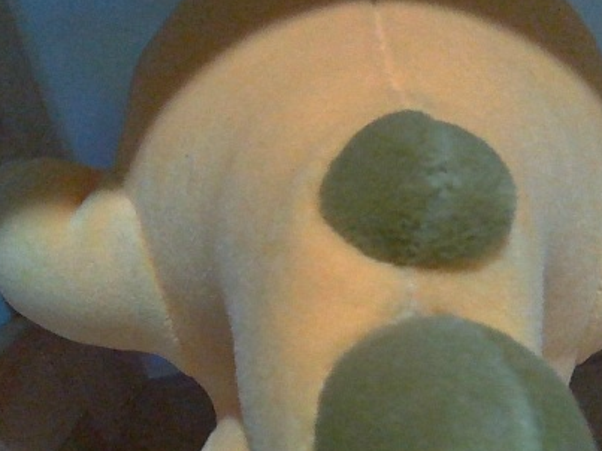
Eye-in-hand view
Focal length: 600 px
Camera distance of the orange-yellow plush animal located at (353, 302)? That's 6.0 cm.
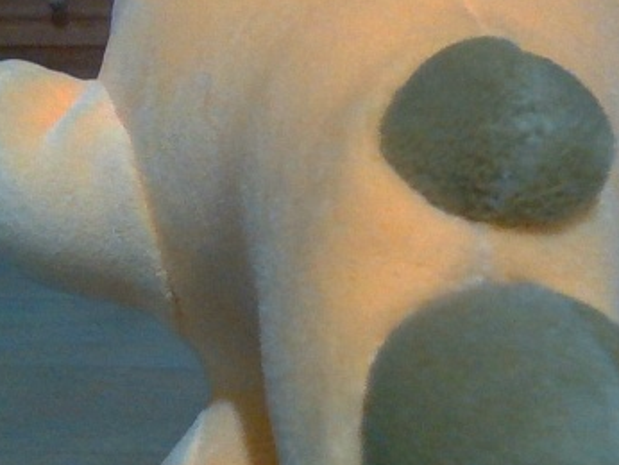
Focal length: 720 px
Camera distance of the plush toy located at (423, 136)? That's 6.3 cm.
